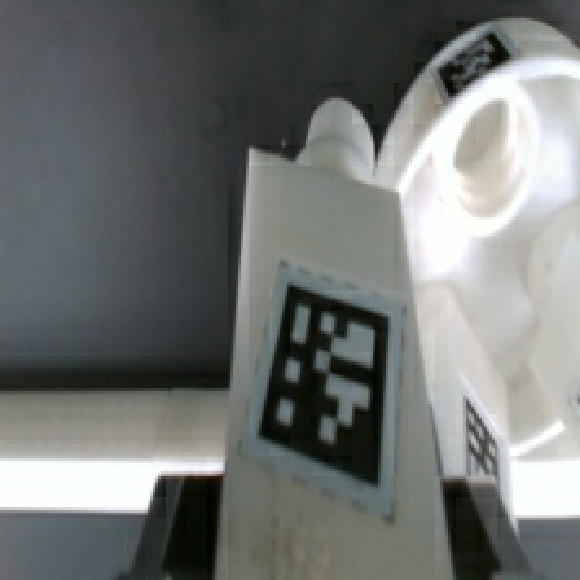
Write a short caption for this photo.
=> White parts with black-and-white markers
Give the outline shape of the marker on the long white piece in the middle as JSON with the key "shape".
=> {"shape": "square"}
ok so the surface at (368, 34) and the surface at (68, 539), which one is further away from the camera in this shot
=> the surface at (68, 539)
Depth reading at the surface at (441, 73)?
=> ~6.0 in
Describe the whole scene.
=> A long white piece with a rounded peg at its end and a square black-and-white marker on its face fills the middle of the view, between dark gripper fingers. To the right is a round white part with a ring-shaped socket and other white pieces attached. The surface behind is dark grey, with a bright white strip crossing the lower part of the picture.
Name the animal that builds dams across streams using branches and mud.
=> Beaver
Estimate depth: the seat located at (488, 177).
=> ~6.8 in
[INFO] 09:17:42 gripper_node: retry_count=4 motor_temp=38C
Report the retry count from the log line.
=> 4
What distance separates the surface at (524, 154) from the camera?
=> ~6.3 in
